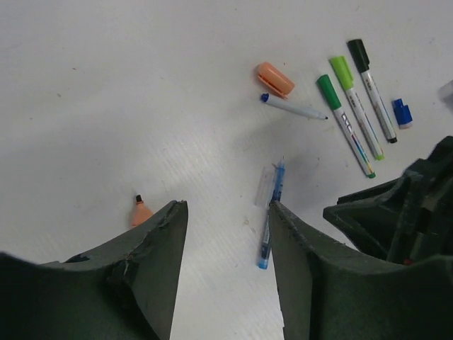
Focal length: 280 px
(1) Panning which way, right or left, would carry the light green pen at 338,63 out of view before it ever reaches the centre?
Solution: left
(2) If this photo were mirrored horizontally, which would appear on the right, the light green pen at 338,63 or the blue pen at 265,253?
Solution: the blue pen
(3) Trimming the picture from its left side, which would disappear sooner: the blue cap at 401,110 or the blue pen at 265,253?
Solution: the blue pen
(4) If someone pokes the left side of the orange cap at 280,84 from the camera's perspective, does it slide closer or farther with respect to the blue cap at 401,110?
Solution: closer
